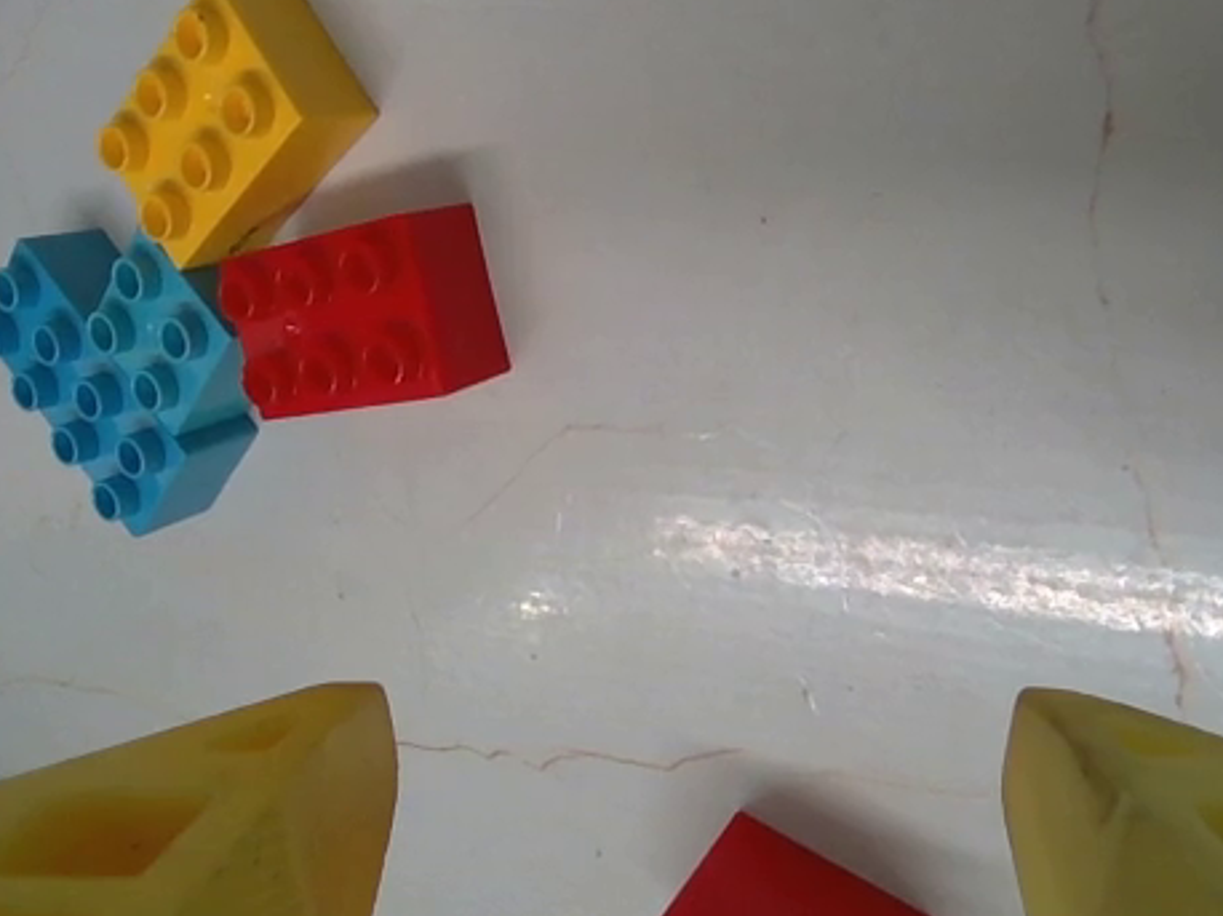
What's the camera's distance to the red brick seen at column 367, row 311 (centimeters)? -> 18.2cm
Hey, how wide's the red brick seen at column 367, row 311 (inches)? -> 1.2in
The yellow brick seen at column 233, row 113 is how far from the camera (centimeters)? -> 18.4cm
